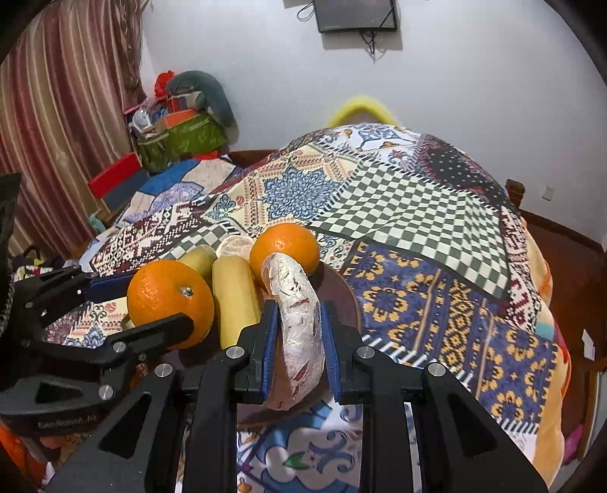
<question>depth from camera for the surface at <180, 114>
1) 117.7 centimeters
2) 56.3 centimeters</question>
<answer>1)</answer>
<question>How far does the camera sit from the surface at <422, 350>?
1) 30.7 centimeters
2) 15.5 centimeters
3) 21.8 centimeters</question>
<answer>2)</answer>
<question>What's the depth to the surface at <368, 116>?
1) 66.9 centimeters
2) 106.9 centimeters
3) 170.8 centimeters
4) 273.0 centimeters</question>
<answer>2)</answer>
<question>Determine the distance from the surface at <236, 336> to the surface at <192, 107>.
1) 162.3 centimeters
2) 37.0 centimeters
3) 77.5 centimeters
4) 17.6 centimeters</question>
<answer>1)</answer>
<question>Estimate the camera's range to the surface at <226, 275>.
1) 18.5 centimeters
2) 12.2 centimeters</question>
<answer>1)</answer>
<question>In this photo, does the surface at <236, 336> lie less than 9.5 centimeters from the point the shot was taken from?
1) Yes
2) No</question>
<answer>2)</answer>
